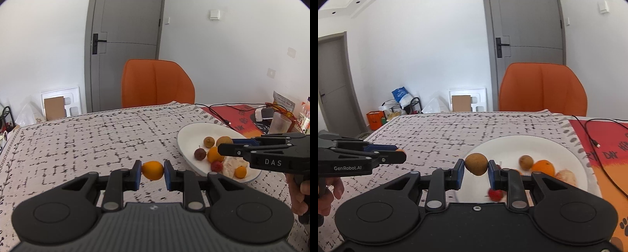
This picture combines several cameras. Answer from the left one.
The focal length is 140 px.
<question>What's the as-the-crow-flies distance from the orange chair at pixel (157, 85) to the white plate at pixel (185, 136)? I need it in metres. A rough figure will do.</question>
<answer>0.55 m</answer>
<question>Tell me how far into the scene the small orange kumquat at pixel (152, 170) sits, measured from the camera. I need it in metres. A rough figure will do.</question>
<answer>0.13 m</answer>
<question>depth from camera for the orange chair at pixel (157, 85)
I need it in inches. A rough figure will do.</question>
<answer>32 in</answer>
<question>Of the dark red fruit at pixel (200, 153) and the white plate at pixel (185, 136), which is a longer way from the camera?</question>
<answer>the white plate</answer>
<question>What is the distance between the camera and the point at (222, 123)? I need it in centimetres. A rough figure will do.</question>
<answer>43 cm</answer>
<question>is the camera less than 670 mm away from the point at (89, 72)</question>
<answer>no</answer>
